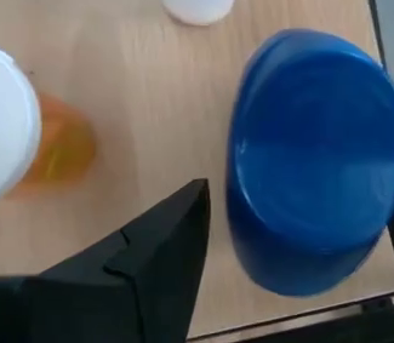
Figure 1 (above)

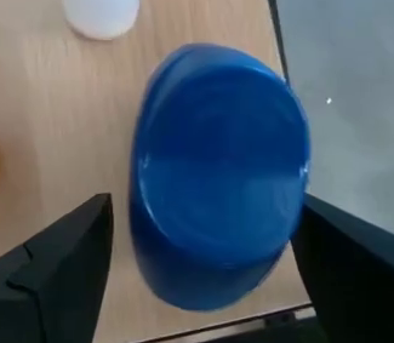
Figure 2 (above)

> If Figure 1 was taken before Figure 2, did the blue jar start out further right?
yes
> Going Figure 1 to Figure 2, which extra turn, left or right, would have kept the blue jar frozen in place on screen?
left
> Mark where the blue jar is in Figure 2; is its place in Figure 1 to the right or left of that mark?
right
